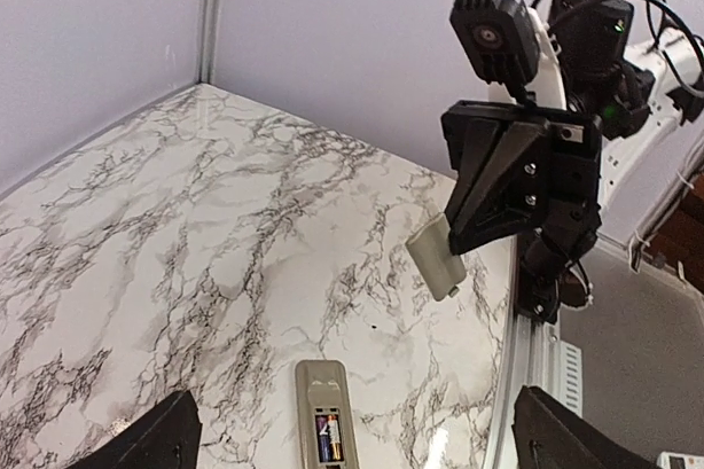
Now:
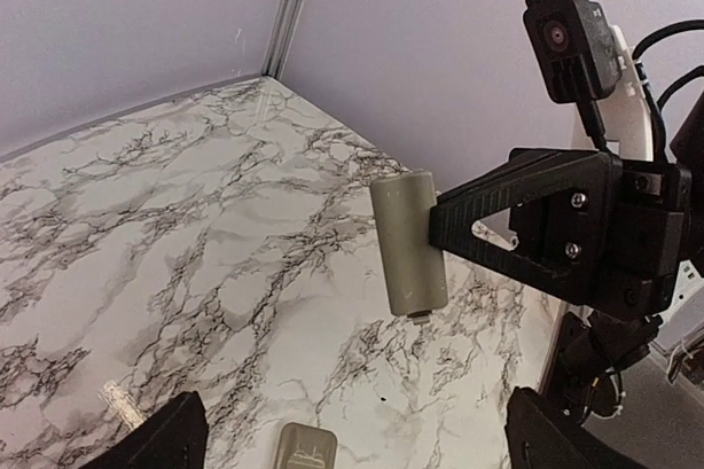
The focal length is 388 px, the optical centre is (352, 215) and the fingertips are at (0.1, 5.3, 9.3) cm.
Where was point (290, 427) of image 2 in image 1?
[301, 365]
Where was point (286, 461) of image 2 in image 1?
[305, 394]
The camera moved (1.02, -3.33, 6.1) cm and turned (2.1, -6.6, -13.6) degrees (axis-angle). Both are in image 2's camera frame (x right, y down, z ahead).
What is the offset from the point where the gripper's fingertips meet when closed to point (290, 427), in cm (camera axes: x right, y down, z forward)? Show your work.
Same point in image 1: (301, 365)
Lens distortion: too large to triangulate
Depth by eye ≈ 29.0 cm
Right of the camera ≈ -5.2 cm
Down from the camera ≈ 17.7 cm
Offset = (right, down, depth) - fingertips = (-5.2, 17.7, 29.0) - (0.1, 5.3, 9.3) = (-5.3, 12.4, 19.7) cm
Between the fingers? no
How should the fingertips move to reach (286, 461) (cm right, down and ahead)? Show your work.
Same point in image 1: (305, 394)
Lens distortion: too large to triangulate
Depth by eye ≈ 26.4 cm
Right of the camera ≈ -5.3 cm
Down from the camera ≈ 19.6 cm
Offset = (right, down, depth) - fingertips = (-5.3, 19.6, 26.4) - (0.1, 5.3, 9.3) = (-5.4, 14.3, 17.1) cm
Between the fingers? no
